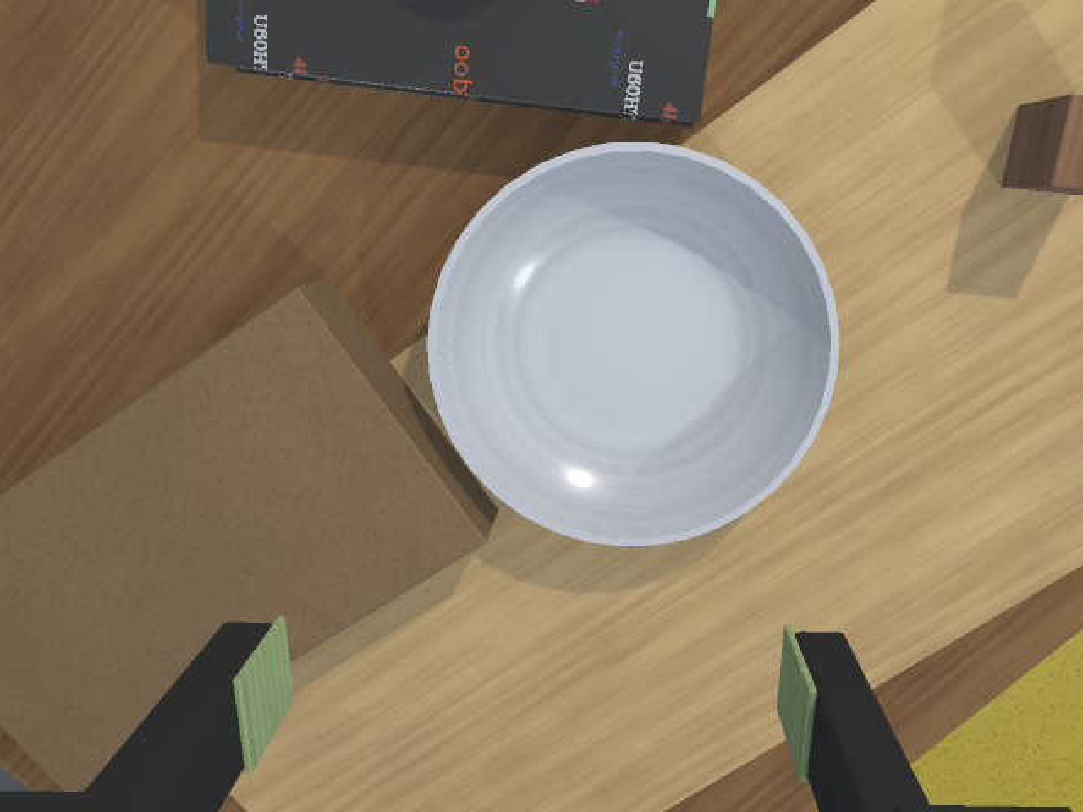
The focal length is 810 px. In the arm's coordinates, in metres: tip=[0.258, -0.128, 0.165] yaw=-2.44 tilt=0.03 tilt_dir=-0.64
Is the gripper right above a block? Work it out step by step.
Block: pixel (1077, 144)
Where the gripper would land: (581, 380)
Gap right in the picture: about 0.165 m
Gap up in the picture: about 0.091 m
Picture right, in the arm's axes = (cos(yaw), sin(yaw)) = (cos(-2.44), sin(-2.44)) = (-0.764, -0.645)
Picture up, in the arm's axes = (-sin(yaw), cos(yaw)) = (0.645, -0.764)
Move = gap right * picture right + gap up * picture up = 0.165 * (-0.764, -0.645) + 0.091 * (0.645, -0.764) = (-0.067, -0.176) m
Goal = tip + move = (0.258, -0.128) + (-0.067, -0.176) = (0.191, -0.304) m
Distance to move = sqrt((-0.067)^2 + (-0.176)^2) = 0.188 m
Lined up (within 0.02 m)? 0.188 >= 0.02, so no
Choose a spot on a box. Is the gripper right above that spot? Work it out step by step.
Box: pixel (193, 532)
Where the gripper would land: (581, 380)
Gap right in the picture: about -0.147 m
Gap up in the picture: about -0.054 m
Picture right, in the arm's axes = (cos(yaw), sin(yaw)) = (cos(-2.44), sin(-2.44)) = (-0.764, -0.645)
Picture up, in the arm's axes = (-sin(yaw), cos(yaw)) = (0.645, -0.764)
Move = gap right * picture right + gap up * picture up = -0.147 * (-0.764, -0.645) + (-0.054) * (0.645, -0.764) = (0.077, 0.136) m
Goal = tip + move = (0.258, -0.128) + (0.077, 0.136) = (0.335, 0.008) m
Distance to move = sqrt(0.077^2 + 0.136^2) = 0.156 m
Lined up (within 0.02 m)? 0.156 >= 0.02, so no
